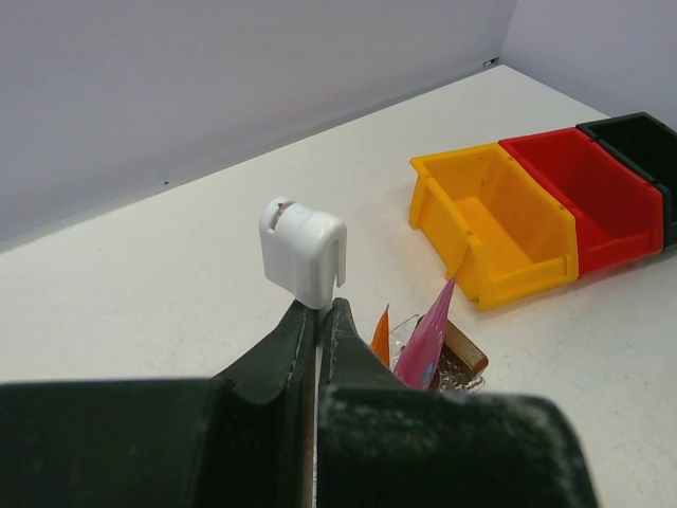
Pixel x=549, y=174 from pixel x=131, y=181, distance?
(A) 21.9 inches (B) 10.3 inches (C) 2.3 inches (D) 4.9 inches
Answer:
(A)
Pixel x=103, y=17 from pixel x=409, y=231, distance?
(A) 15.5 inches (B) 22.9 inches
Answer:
(A)
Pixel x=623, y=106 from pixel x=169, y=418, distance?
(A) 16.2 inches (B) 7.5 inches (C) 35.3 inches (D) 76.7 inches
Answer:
(C)
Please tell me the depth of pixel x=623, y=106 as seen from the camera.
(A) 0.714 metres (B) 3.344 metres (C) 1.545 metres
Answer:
(A)
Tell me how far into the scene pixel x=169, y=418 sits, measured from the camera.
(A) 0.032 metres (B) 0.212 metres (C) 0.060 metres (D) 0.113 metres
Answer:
(A)
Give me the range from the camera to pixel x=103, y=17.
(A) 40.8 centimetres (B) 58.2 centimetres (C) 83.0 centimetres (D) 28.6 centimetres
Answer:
(A)
